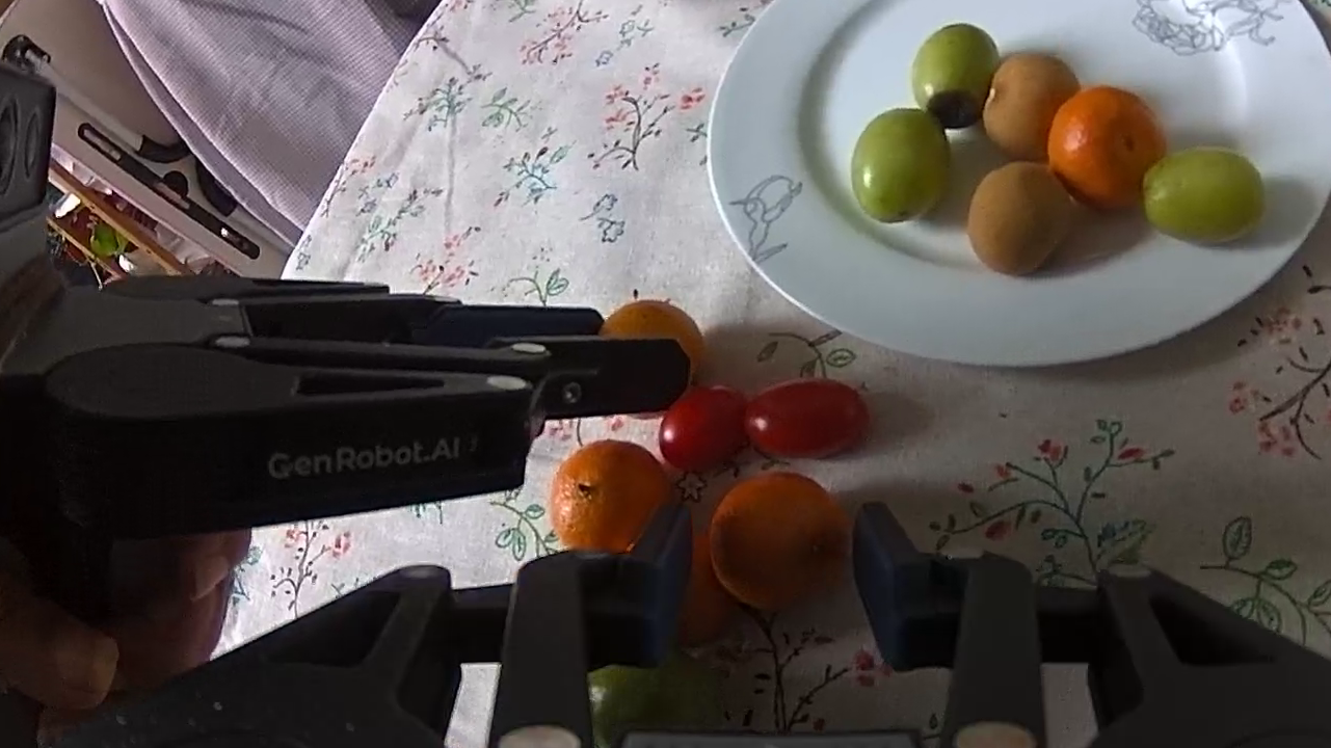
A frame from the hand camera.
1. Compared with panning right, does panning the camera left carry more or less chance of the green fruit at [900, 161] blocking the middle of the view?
less
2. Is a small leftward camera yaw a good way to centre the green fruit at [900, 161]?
no
